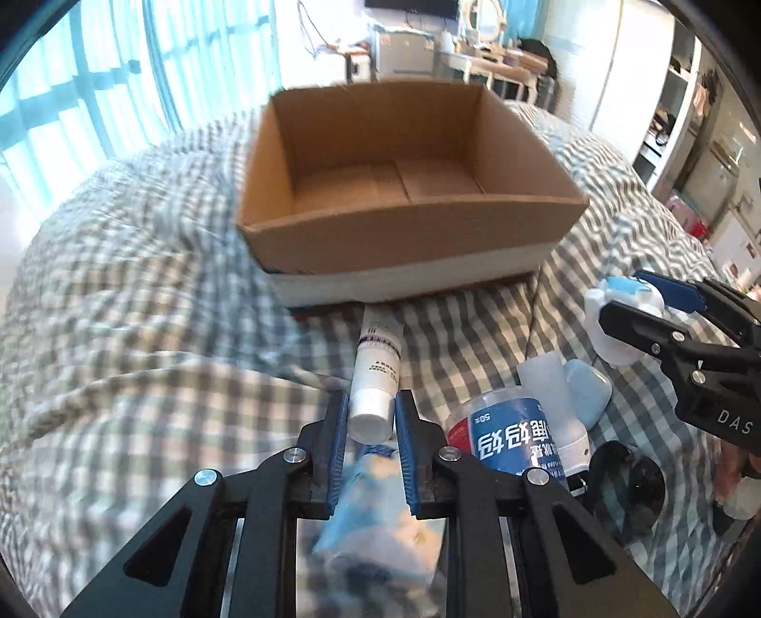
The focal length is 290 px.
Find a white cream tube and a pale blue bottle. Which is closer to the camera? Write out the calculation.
White cream tube: pixel (377, 369), depth ≈ 13.3 cm
Pale blue bottle: pixel (583, 385), depth ≈ 16.1 cm
Depths: 13.3 < 16.1
Closer to the camera: white cream tube
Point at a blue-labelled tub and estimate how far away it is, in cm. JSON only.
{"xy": [509, 438], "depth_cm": 12.3}
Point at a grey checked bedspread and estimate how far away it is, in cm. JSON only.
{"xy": [133, 333], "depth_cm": 14.7}
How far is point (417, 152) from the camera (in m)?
0.27
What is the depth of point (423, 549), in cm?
10.4
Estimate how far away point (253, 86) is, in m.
1.45
